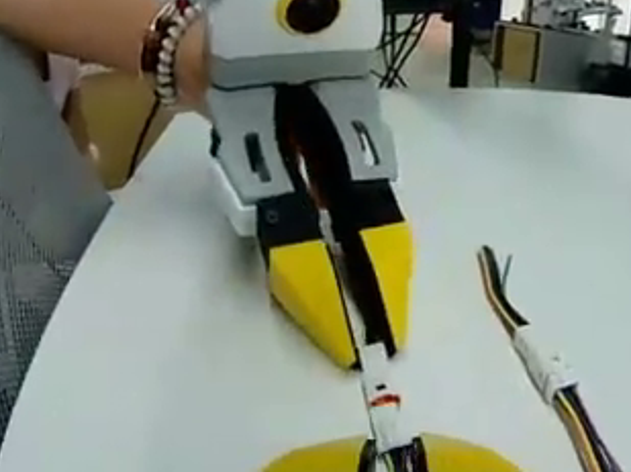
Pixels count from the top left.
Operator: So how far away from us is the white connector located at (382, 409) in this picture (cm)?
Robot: Around 13.3cm.
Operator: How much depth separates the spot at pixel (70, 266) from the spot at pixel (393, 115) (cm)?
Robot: Around 20.8cm.
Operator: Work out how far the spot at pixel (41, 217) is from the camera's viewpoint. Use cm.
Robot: Around 23.6cm.
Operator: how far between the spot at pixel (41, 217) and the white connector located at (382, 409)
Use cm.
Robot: Around 23.3cm.
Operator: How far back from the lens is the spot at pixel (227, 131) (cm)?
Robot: Around 17.7cm.
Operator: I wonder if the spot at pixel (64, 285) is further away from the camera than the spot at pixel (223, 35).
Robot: Yep.
